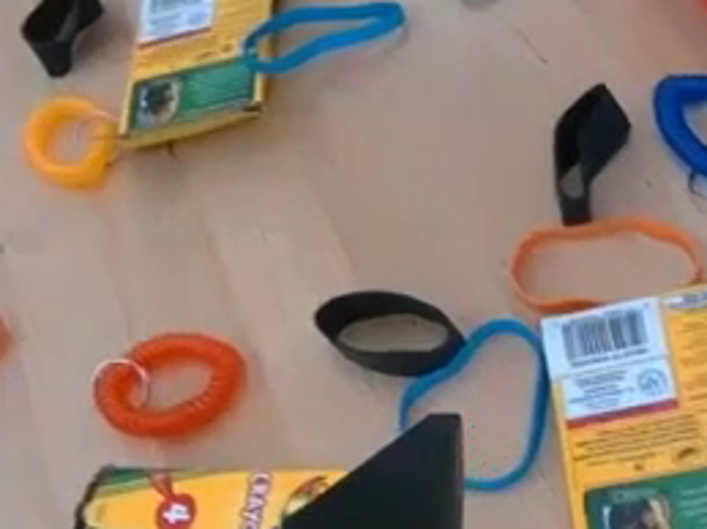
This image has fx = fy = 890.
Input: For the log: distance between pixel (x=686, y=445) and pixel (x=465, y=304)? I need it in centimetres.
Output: 10.3cm.
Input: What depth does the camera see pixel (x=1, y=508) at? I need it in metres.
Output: 0.368m.
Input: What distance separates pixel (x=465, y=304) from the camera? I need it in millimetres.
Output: 336mm.
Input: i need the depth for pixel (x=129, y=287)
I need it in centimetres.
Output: 40.0cm.
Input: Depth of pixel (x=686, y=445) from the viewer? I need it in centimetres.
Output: 26.7cm.
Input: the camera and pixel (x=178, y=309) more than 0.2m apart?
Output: Yep.
